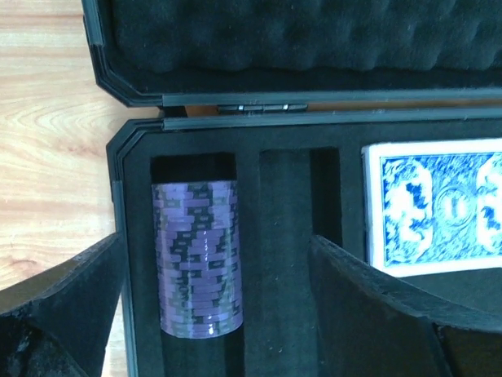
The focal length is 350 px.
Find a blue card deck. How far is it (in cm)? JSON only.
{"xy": [450, 191], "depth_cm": 17.4}
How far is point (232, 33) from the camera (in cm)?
14.8
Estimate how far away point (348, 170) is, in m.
0.173
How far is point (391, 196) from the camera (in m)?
0.170
